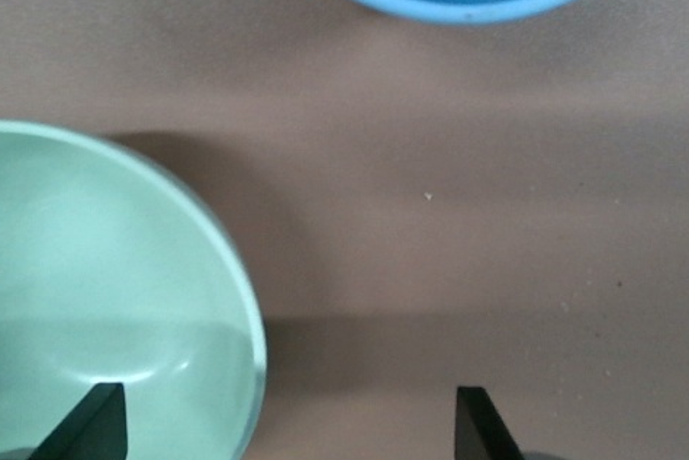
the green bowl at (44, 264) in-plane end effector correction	Left 4 inches; up 1 inch
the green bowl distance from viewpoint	8 inches
